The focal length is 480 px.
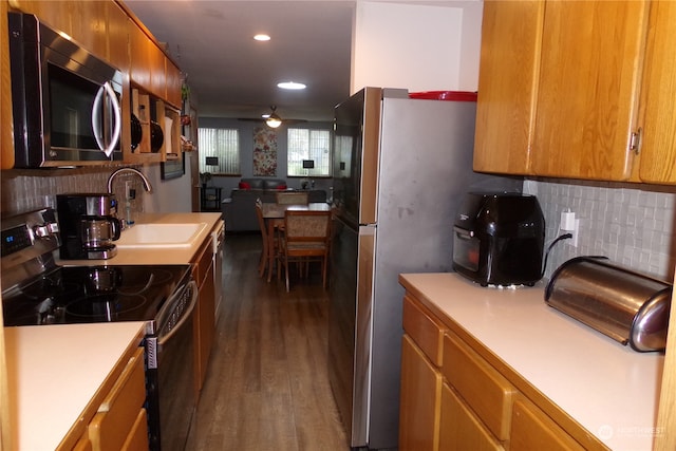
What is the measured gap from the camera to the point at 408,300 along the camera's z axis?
1948 millimetres

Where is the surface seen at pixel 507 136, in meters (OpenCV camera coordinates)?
(0.61, -0.32, 1.70)

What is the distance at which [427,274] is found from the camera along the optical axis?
6.79ft

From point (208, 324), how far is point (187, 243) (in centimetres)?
77

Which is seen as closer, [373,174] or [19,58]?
[19,58]

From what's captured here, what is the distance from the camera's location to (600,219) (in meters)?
1.70

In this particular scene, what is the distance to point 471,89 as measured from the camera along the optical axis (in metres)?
2.66

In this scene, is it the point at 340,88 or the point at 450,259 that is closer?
the point at 450,259

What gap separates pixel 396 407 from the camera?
2197 mm

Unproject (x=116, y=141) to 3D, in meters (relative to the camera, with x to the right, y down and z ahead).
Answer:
(-0.80, -0.30, 1.72)

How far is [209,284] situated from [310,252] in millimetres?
1908

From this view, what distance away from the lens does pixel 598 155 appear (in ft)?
4.08

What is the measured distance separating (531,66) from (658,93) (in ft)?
1.80

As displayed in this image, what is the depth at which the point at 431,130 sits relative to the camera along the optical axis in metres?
2.05

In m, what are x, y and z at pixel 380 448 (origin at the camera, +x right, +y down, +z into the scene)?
(0.20, 1.03, 2.20)

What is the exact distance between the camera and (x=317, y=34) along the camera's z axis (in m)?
3.46

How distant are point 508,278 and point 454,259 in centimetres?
26

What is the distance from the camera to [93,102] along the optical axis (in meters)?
1.59

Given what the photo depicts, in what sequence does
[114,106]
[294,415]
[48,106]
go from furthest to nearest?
[294,415] > [114,106] > [48,106]

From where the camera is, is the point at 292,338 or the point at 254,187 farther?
the point at 254,187

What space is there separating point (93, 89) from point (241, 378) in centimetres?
198

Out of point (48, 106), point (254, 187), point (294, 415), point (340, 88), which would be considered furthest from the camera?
point (254, 187)

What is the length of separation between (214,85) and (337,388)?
4.67 meters
